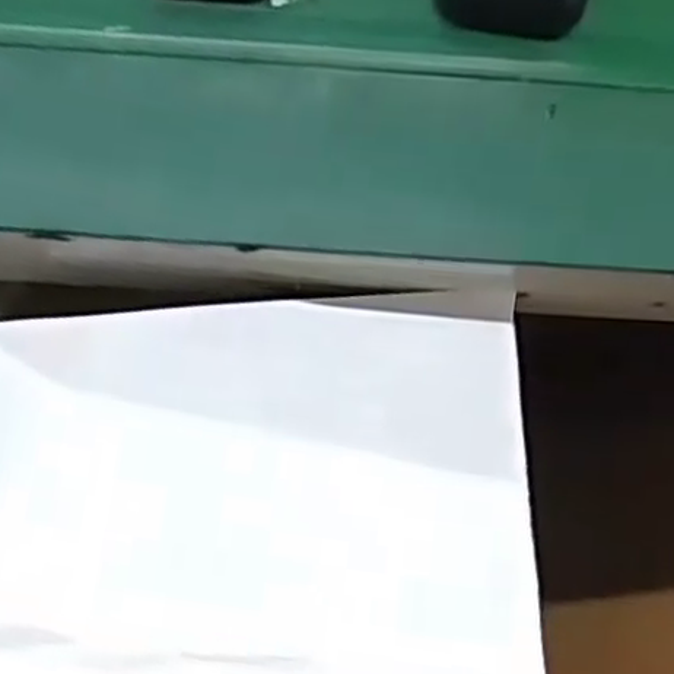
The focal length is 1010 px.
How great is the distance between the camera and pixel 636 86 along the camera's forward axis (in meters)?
0.292

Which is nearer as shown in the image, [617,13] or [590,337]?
[617,13]

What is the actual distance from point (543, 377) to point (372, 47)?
0.405 meters

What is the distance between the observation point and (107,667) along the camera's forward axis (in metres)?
0.276

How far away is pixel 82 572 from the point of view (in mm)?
276

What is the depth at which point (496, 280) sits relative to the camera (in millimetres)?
302

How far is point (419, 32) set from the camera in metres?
0.296

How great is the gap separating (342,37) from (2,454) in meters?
0.152

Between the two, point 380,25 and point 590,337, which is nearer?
point 380,25

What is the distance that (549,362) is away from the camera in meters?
0.664

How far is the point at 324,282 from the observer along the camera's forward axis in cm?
30.0

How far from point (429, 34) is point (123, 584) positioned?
0.590 ft

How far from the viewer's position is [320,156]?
272mm

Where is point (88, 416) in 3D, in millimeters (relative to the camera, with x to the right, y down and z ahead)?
(-70, 22, 277)

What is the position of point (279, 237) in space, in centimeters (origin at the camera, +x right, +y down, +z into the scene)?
(-1.6, -2.7, 27.1)

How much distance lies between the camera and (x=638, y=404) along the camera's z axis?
2.132 feet

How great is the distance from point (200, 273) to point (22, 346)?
2.17 inches

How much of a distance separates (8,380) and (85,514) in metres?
0.044

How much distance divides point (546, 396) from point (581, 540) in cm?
9.2

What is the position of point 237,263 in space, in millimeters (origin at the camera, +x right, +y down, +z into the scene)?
(-30, -22, 293)
